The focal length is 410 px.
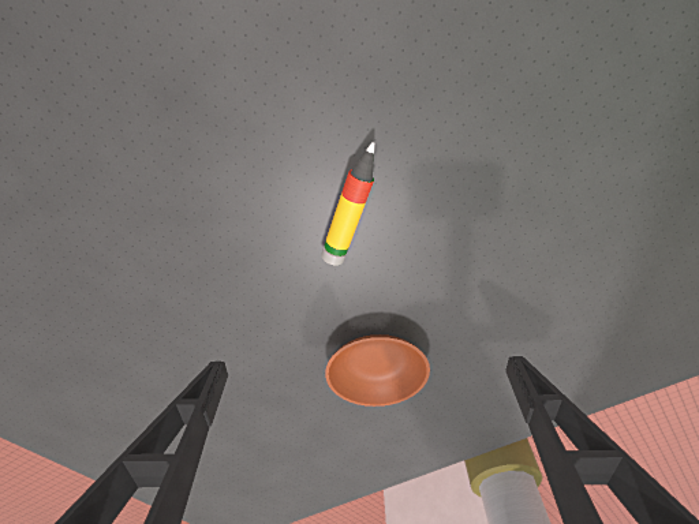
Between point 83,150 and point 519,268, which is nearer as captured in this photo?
point 83,150

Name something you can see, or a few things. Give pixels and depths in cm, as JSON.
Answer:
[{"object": "bowl", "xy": [377, 370], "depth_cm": 41.4}, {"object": "marker", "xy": [350, 209], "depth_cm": 29.1}]

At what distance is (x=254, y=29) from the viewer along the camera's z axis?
24.2 centimetres

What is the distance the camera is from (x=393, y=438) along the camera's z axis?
1.615ft

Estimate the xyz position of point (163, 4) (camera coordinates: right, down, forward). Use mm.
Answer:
(-107, -148, 235)

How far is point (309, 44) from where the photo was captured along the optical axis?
0.811ft

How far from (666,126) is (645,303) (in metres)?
0.169

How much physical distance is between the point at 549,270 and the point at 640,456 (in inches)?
85.38

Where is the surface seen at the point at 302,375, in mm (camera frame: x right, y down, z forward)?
(-49, 118, 424)

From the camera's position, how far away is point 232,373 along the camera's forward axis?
42.0 centimetres

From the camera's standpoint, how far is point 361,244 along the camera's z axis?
33.1 cm

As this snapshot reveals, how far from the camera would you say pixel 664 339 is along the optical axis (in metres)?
0.398

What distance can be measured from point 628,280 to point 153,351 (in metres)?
0.443

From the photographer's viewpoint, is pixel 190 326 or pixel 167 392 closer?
pixel 190 326

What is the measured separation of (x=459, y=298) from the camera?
36.5 cm

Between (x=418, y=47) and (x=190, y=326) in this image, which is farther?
(x=190, y=326)

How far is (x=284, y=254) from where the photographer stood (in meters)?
0.336
